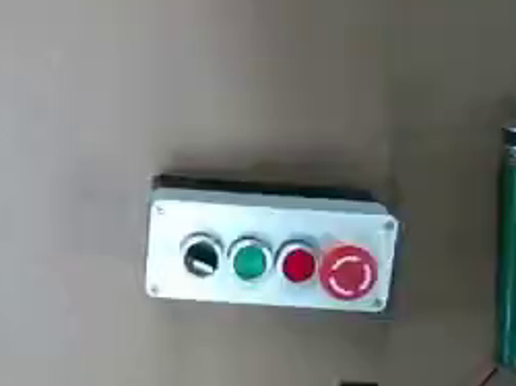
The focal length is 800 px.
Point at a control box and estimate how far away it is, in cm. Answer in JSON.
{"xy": [273, 250], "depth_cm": 54.9}
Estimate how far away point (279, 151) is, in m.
0.608
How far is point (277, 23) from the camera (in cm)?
58.9
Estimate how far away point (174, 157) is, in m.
0.608
